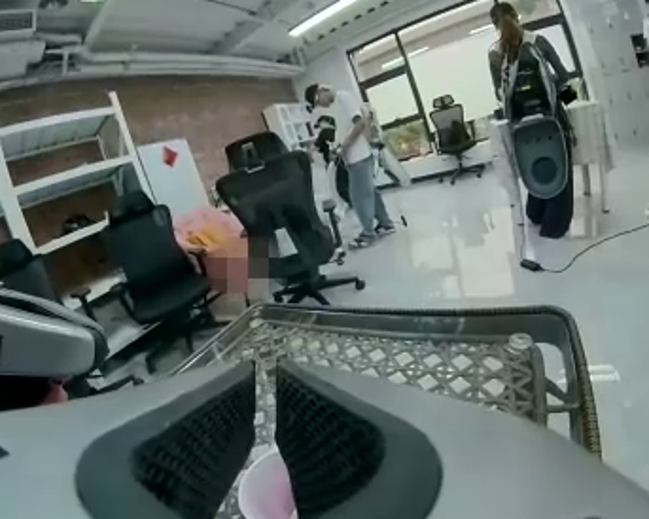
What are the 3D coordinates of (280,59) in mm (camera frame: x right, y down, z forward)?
(-647, -3453, 4206)

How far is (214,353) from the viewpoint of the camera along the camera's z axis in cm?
54.7

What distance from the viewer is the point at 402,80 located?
4.204 m

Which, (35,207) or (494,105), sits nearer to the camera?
(35,207)

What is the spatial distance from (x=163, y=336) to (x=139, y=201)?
3.393ft

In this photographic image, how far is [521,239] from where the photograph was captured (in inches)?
74.76

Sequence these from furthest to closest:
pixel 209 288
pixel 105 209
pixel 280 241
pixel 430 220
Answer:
pixel 430 220 → pixel 105 209 → pixel 209 288 → pixel 280 241

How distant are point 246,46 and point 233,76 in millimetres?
497

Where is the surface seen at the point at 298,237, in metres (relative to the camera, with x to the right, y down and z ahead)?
(-0.136, -0.113, 1.487)

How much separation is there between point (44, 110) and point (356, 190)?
296.4 centimetres

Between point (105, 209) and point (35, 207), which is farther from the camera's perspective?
point (105, 209)

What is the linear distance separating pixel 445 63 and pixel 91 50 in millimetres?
4832

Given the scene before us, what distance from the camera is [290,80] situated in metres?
4.618

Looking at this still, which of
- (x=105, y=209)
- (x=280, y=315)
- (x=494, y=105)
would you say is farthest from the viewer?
(x=494, y=105)

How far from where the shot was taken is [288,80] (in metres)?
4.598

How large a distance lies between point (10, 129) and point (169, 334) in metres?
1.844

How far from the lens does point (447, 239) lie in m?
2.335

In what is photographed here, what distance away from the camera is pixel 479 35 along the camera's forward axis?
3388 millimetres

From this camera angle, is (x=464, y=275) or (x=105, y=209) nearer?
(x=464, y=275)

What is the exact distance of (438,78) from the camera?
397.5cm

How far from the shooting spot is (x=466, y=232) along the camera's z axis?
2352mm

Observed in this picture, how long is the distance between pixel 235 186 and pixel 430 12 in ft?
14.773

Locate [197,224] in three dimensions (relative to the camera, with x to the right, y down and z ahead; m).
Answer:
(-1.027, -0.275, 2.155)
